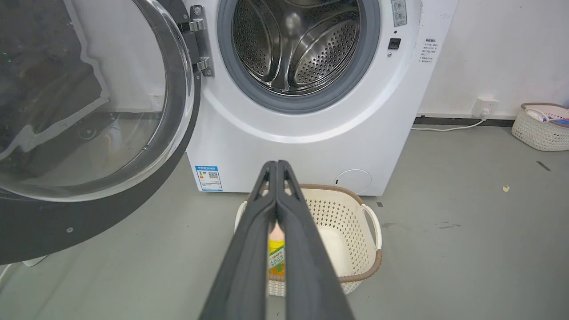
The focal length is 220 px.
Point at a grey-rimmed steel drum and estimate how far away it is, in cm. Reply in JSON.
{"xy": [295, 44], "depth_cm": 79.2}
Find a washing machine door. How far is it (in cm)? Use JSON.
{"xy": [66, 226], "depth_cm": 29.2}
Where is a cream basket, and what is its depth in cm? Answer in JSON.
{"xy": [369, 213], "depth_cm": 48.5}
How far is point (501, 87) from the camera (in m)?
1.003
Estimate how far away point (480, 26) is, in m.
0.854
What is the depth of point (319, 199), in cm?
59.3
